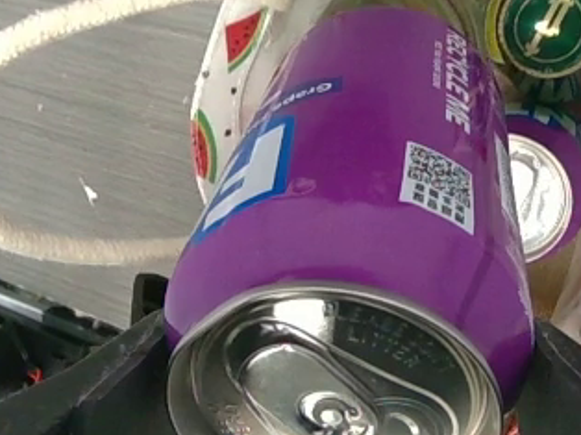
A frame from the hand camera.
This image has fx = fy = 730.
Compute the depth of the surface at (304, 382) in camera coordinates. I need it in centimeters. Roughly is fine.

11cm.

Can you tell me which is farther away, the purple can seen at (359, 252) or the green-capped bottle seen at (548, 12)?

The green-capped bottle.

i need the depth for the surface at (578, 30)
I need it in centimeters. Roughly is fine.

22cm.

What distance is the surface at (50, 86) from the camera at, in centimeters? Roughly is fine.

52cm.

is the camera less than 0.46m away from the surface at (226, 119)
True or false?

True.

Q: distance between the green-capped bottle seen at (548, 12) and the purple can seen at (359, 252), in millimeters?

155mm.

